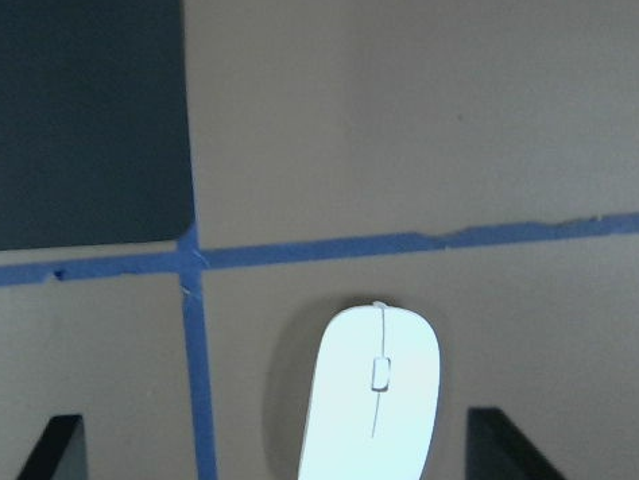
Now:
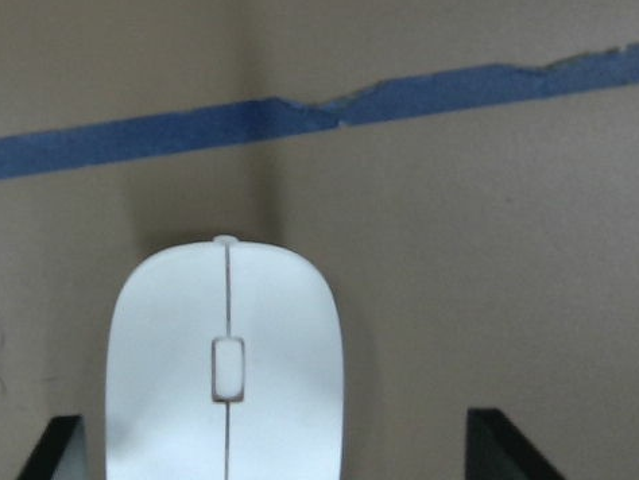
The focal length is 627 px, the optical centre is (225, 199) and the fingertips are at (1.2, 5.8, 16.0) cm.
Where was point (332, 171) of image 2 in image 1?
[438, 271]
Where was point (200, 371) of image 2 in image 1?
[366, 373]
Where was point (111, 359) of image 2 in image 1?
[318, 364]
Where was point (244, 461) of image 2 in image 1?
[383, 423]
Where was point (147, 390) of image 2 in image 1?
[336, 381]
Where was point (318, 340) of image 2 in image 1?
[428, 361]
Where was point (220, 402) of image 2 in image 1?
[375, 391]
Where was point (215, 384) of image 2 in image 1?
[373, 381]
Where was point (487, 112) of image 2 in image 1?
[524, 246]
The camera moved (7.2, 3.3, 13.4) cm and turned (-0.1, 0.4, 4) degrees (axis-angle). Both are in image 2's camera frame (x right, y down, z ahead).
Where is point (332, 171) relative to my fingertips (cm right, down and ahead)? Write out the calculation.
Same point in image 1: (438, 271)
Lens distortion: small
Corrected for the turn = (438, 271) rotated by (0.1, -0.4, -4) degrees = (438, 255)
Shift in x = 438 - 332 = 106 px
Pixels from centre = 438 - 225 = 213 px
Depth = (focal length * move right - pixels from centre * move ahead) / shift = (627 * 7.2 - 213 * 13.4) / 106 = (4514.4 - 2854.2) / 106 = 1660.2 / 106 = 15.7 cm
Right of the camera = (x - centre x) * depth / focal length = (332 - 225) * 15.7 / 627 = 2.7 cm
Down from the camera = (y - centre y) * depth / focal length = (171 - 199) * 15.7 / 627 = -0.7 cm
Offset = (right, down, depth) - fingertips = (2.7, -0.7, 15.7) - (1.2, 5.8, 16.0) = (1.5, -6.5, -0.3) cm
Between the fingers? no
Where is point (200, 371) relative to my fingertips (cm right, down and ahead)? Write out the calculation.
Same point in image 1: (366, 373)
Lens distortion: small
Corrected for the turn = (366, 373) rotated by (0.1, -0.4, -4) degrees = (373, 361)
Shift in x = 373 - 200 = 173 px
Pixels from centre = 373 - 225 = 148 px
Depth = (focal length * move right - pixels from centre * move ahead) / shift = (627 * 7.2 - 148 * 13.4) / 173 = (4514.4 - 1983.2) / 173 = 2531.2 / 173 = 14.6 cm
Right of the camera = (x - centre x) * depth / focal length = (200 - 225) * 14.6 / 627 = -0.6 cm
Down from the camera = (y - centre y) * depth / focal length = (371 - 199) * 14.6 / 627 = 4.0 cm
Offset = (right, down, depth) - fingertips = (-0.6, 4.0, 14.6) - (1.2, 5.8, 16.0) = (-1.8, -1.8, -1.4) cm
Between the fingers? no
